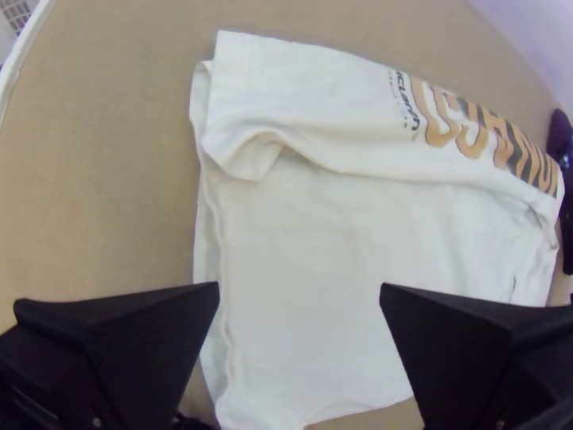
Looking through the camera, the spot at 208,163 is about 8 inches away.
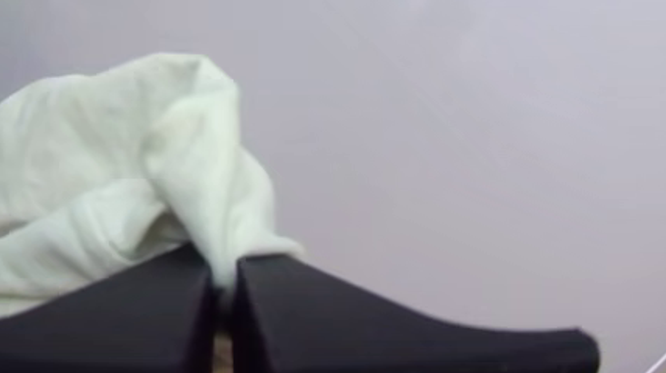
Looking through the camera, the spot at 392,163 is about 21 inches away.
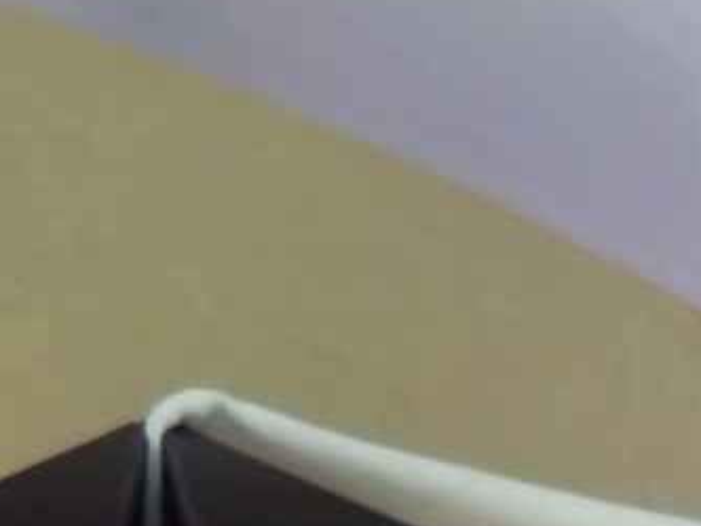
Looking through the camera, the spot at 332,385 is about 11 inches away.
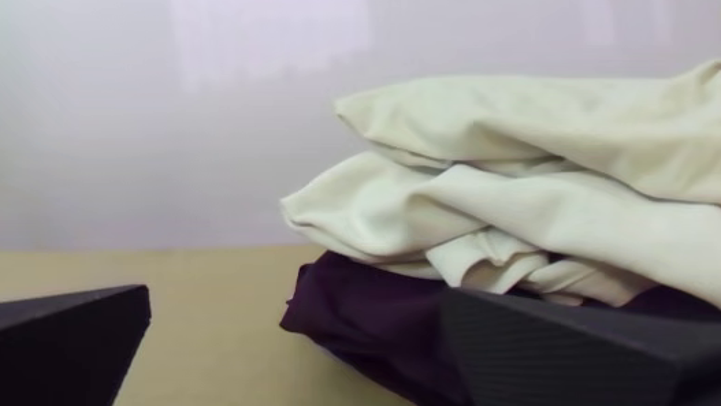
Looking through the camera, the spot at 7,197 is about 30 inches away.
